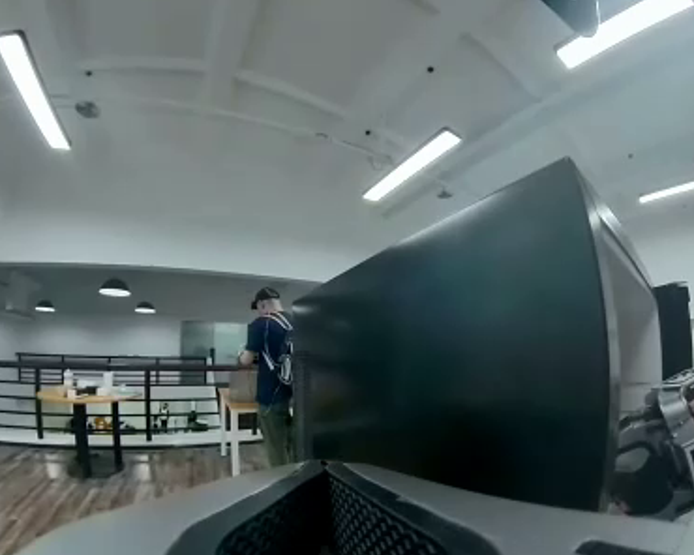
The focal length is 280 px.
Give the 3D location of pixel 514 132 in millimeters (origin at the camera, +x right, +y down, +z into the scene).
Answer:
(1893, -1683, 2892)

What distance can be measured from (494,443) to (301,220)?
12.420ft

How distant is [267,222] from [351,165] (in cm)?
130.8

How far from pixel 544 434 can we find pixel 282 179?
3.928 m

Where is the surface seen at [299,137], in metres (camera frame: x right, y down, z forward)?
(-0.524, -1.632, 3.147)

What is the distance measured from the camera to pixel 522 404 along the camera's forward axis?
109mm

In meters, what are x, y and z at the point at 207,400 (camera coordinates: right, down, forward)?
(-1.913, 1.653, 3.335)

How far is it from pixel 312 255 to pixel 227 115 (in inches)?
81.23

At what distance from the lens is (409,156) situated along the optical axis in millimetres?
2471

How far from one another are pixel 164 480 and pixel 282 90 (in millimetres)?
3814

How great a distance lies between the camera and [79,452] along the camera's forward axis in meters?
1.541

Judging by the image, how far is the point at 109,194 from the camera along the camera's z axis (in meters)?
2.591

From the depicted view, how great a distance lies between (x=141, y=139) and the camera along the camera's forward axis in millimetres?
2661

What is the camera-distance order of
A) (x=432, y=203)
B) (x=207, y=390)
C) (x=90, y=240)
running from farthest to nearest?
(x=432, y=203), (x=207, y=390), (x=90, y=240)

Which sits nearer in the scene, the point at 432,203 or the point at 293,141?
the point at 293,141

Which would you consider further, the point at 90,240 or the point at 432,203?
the point at 432,203

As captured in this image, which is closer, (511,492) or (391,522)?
(391,522)

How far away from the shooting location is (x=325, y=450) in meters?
0.264

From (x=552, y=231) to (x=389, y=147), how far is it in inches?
144.36

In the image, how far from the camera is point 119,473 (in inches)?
66.28

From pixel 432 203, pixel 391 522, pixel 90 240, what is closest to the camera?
pixel 391 522

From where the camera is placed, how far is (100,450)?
6.629ft

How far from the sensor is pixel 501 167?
3438mm
